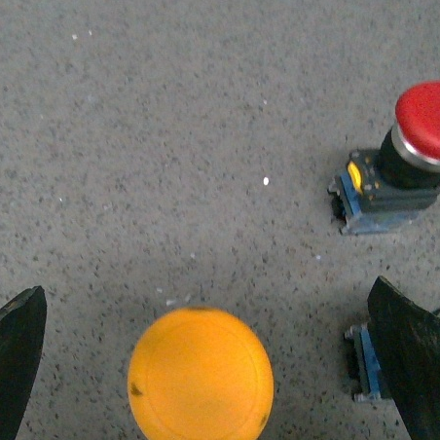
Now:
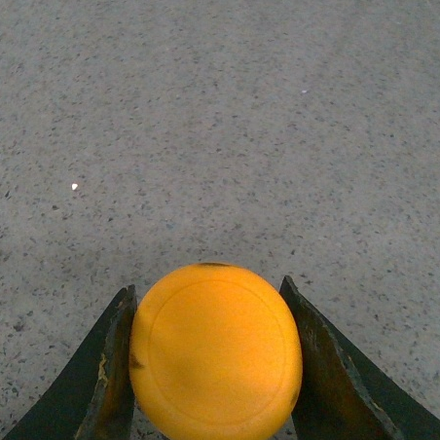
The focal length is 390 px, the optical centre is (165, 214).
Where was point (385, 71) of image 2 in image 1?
out of view
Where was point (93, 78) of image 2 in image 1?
[435, 38]
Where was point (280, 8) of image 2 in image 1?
out of view
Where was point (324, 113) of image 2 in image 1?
out of view
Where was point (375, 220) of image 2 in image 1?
out of view
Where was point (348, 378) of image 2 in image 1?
on the gripper
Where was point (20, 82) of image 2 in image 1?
[372, 38]
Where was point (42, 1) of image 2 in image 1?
out of view
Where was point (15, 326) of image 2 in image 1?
out of view
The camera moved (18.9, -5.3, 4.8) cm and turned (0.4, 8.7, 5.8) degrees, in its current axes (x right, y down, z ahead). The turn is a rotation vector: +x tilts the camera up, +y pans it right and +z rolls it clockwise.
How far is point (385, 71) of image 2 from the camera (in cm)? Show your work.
Same point in image 1: out of view, so can't triangulate
Depth ≈ 30.1 cm
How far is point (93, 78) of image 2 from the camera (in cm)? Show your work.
Same point in image 1: (435, 38)
Lens distortion: small
With the camera's turn undone = (435, 38) rotated by (-0.4, -8.7, -5.8) degrees = (338, 34)
Parallax in x = 338 - 93 = 245 px
Pixels from centre = 338 - 165 = 173 px
Depth = (focal length · move right - pixels from centre · move ahead) / parallax = (390 · 18.9 - 173 · 4.8) / 245 = (7371 - 830.4) / 245 = 6540.6 / 245 = 26.7 cm
